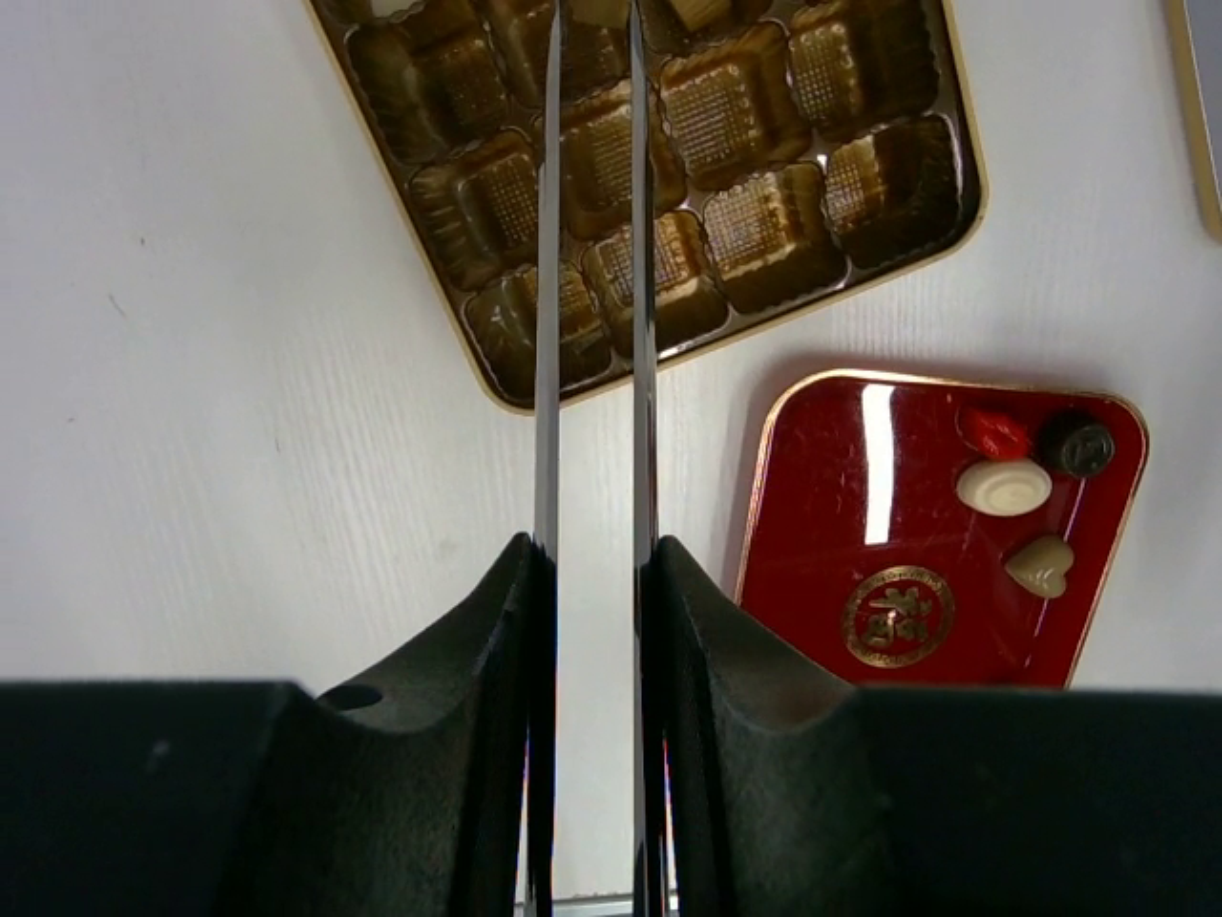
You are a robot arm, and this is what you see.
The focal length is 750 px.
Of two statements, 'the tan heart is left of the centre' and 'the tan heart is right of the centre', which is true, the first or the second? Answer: The second.
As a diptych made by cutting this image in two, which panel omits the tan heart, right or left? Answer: Left.
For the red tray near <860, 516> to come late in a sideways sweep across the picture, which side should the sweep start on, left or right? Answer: Left.
